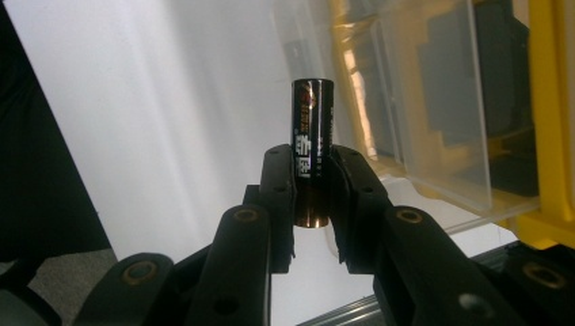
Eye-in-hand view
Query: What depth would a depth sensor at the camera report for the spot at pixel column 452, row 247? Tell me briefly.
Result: Roughly 6.2cm from the viewpoint.
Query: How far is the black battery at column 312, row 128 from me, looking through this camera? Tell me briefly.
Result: Looks like 10.1cm.
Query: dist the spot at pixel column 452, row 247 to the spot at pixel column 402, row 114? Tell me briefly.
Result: Straight line: 16.6cm.
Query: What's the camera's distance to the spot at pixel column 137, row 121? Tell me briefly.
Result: It's roughly 28.6cm from the lens.
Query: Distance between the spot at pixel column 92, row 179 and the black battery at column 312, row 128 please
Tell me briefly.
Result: 27.6cm
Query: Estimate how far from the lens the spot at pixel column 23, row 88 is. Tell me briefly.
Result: It's roughly 35.8cm from the lens.
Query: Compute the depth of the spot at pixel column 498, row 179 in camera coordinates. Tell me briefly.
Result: Looks like 17.6cm.
